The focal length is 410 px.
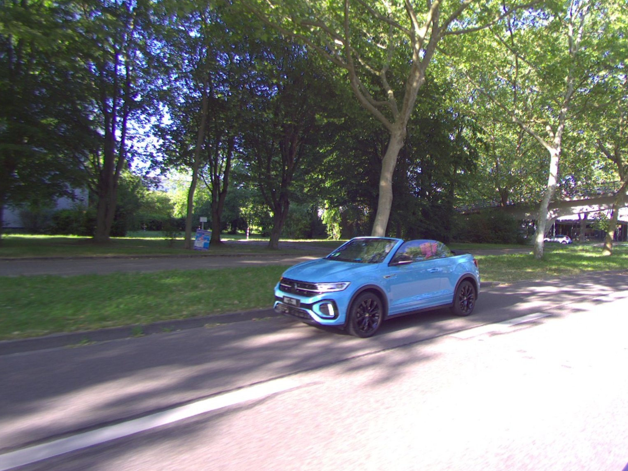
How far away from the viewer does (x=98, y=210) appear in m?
19.7

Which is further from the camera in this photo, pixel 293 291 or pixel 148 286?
pixel 148 286

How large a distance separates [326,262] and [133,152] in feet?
68.0

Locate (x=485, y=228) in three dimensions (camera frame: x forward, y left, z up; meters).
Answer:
(37.40, -16.08, 0.61)

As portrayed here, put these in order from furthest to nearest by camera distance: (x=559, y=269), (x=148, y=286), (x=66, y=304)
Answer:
(x=559, y=269) → (x=148, y=286) → (x=66, y=304)

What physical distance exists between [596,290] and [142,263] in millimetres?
13286

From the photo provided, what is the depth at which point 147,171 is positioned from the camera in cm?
2200

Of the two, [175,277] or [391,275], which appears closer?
[391,275]

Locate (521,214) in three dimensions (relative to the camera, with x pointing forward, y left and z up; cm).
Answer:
(4197, -2199, 218)

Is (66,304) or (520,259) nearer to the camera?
(66,304)

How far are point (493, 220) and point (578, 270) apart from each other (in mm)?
23023

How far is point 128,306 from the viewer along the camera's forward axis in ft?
22.6

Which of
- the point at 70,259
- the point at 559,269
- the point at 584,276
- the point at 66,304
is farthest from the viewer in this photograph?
the point at 559,269

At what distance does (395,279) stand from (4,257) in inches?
462

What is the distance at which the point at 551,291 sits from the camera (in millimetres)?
10805

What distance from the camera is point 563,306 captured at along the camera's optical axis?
8419 mm

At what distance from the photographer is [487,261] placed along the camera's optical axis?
1779cm

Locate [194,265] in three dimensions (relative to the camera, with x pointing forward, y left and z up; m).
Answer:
(12.48, 3.58, -0.87)

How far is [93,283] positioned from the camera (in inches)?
341

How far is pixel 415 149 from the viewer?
89.7 ft

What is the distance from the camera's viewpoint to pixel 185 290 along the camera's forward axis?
836cm

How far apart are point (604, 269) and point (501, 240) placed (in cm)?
2154

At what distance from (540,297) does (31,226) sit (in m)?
28.8
